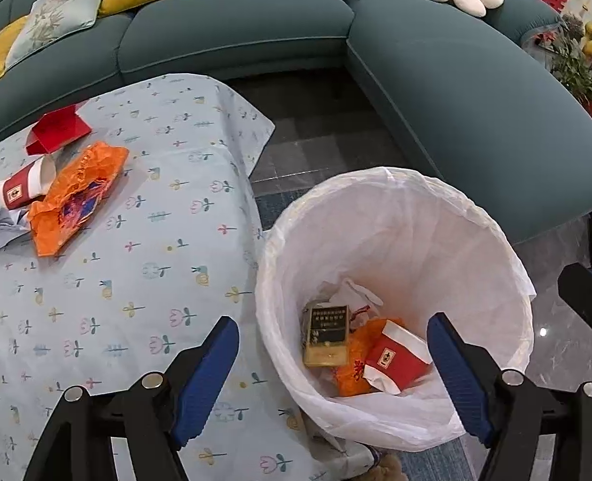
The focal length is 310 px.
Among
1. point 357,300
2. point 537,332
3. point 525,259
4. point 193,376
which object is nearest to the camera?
point 193,376

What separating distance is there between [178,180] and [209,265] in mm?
107

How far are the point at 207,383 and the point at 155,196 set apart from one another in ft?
0.82

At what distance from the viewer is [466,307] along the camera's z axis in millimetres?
310

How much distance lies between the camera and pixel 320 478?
0.18 metres

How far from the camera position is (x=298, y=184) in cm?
85.9

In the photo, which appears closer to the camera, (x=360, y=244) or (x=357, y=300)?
(x=360, y=244)

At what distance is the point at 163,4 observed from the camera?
67.6 cm

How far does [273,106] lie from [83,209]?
2.926 ft

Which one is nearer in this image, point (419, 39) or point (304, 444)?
point (304, 444)

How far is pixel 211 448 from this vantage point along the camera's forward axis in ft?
0.60

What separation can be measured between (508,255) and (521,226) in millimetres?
252

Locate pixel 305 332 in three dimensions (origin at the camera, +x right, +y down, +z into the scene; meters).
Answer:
(0.010, 0.118, 0.379)

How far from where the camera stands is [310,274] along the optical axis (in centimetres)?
37.0

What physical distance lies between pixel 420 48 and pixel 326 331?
655 mm

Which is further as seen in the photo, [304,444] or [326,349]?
[326,349]

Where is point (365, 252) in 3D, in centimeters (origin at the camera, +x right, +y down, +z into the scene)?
(8.8, 1.6, 38.1)

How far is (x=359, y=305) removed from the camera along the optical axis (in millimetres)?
427

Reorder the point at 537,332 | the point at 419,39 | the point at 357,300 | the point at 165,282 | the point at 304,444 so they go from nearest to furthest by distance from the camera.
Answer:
the point at 304,444, the point at 165,282, the point at 357,300, the point at 419,39, the point at 537,332

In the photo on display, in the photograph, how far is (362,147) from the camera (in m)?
0.94

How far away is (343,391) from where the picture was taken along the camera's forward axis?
0.37 metres

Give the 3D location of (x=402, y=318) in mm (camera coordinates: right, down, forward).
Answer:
(151, 114, 411)

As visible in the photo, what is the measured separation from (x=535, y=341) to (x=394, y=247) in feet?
2.27
